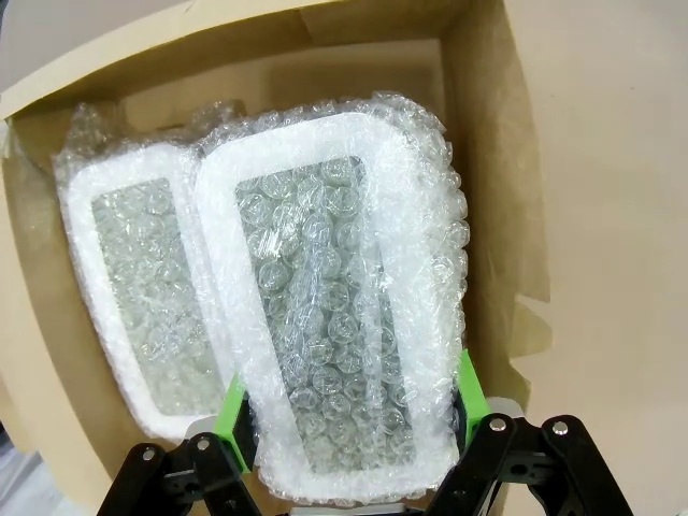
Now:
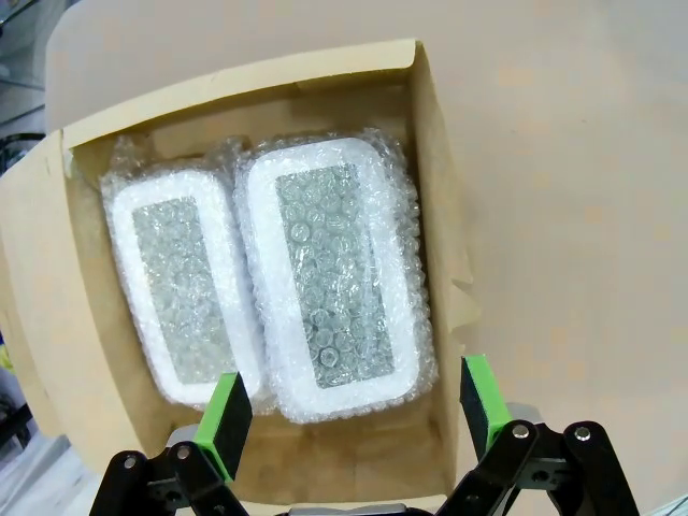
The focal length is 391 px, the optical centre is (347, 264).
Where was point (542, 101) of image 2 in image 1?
[601, 74]
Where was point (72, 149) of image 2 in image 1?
[10, 121]
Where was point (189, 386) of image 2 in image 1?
[171, 418]
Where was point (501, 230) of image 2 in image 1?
[554, 226]
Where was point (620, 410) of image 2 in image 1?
[658, 425]
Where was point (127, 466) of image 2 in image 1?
on the gripper
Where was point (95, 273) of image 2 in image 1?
[45, 282]
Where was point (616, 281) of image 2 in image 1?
[669, 286]
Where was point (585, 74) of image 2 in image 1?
[644, 48]
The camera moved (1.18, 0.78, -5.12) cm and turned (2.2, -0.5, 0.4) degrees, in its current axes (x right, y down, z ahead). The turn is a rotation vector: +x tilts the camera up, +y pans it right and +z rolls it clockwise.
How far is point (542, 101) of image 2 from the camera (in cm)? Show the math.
In image 1: (601, 74)
Lens distortion: too large to triangulate
Estimated depth ≈ 21.4 cm
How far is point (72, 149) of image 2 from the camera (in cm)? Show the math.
In image 1: (10, 121)
Lens distortion: too large to triangulate
Estimated depth ≈ 15.3 cm
